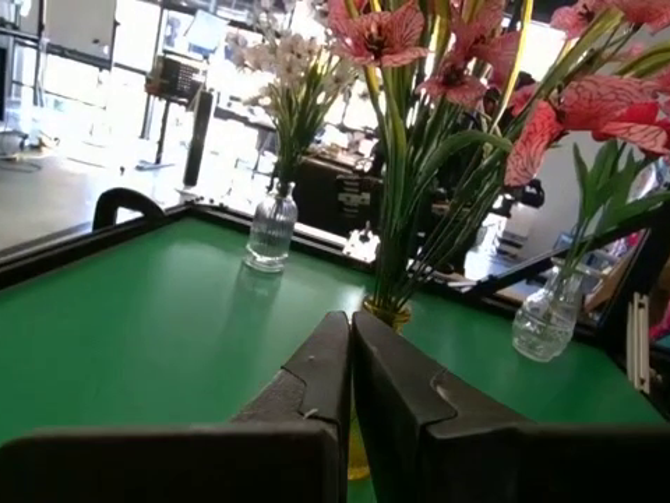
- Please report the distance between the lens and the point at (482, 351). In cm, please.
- I'd say 60.8 cm.
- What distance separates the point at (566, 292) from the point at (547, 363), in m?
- Around 0.103 m, point to point.
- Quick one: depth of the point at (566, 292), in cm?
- The camera is 60.6 cm from the point at (566, 292).
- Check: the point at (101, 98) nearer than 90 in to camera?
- nope
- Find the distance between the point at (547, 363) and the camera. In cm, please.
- 63.0 cm or so.
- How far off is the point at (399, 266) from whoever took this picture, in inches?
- I'd estimate 10.8 in.
